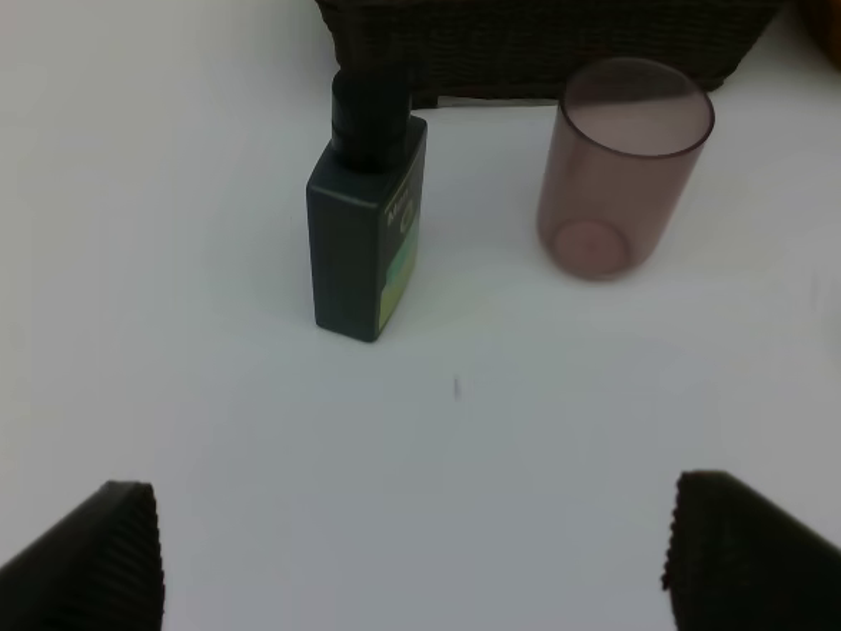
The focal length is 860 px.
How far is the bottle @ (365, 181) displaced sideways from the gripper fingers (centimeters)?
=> left: 1.2 centimeters
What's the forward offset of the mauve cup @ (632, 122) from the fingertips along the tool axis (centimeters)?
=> about 31.0 centimeters
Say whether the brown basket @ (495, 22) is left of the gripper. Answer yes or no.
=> no
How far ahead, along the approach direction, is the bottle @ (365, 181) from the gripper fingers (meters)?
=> about 0.233 meters
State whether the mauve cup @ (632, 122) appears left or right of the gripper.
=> right
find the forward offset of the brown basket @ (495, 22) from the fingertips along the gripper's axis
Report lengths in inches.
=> about 15.2 inches
